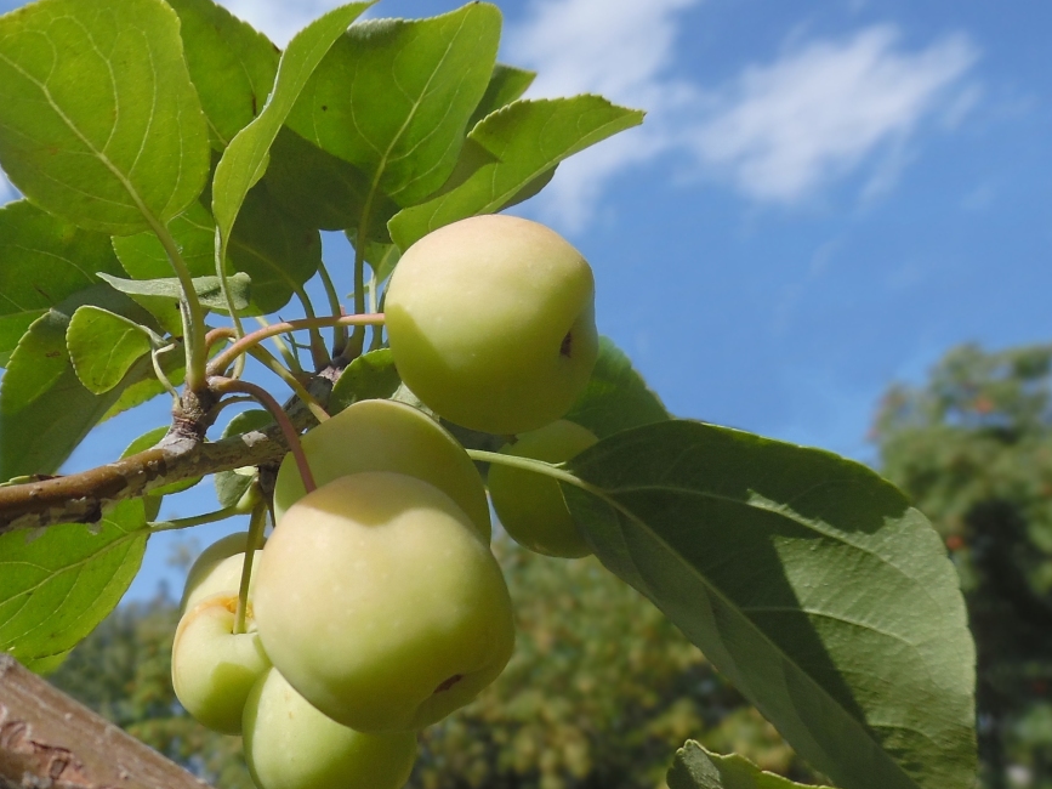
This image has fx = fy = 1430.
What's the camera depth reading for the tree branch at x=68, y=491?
21.5 centimetres.
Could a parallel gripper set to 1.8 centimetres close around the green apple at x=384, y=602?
No.
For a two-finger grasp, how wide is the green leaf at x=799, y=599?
4.1 centimetres.
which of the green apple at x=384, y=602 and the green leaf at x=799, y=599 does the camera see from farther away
The green leaf.
